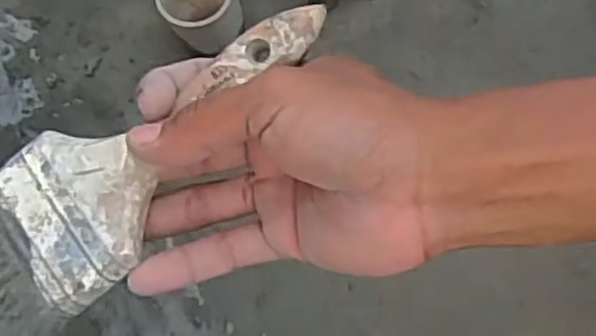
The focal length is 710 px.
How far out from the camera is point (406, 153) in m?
0.259

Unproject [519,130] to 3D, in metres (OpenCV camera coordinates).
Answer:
(0.088, -0.015, 0.268)

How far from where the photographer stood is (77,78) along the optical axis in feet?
1.626

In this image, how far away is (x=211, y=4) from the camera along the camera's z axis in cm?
48.8

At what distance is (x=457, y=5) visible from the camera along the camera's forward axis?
487 millimetres

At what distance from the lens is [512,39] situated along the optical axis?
0.472 metres

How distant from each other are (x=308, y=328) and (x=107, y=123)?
0.618 feet

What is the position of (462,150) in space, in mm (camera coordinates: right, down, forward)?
(63, -7, 263)

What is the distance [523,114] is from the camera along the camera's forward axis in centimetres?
27.2

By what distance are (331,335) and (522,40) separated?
0.235m

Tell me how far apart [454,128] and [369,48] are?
0.742 ft

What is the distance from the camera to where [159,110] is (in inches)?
11.84

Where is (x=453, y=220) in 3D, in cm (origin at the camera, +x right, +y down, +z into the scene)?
(6.2, 2.1, 27.3)

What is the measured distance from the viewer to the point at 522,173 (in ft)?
0.877

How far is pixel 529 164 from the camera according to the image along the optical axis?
10.51 inches
